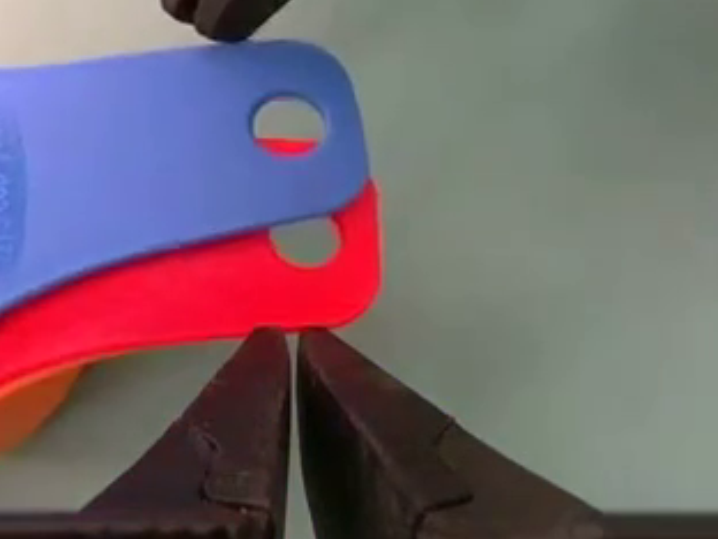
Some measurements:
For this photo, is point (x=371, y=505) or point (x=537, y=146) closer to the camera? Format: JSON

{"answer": "point (x=371, y=505)"}

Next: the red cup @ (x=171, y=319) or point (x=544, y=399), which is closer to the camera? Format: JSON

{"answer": "red cup @ (x=171, y=319)"}

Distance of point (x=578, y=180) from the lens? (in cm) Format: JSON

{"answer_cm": 15.2}

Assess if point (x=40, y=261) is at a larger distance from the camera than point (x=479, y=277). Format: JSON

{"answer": false}

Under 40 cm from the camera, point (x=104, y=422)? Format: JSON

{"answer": true}

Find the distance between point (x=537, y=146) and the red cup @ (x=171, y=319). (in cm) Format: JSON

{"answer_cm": 8.4}

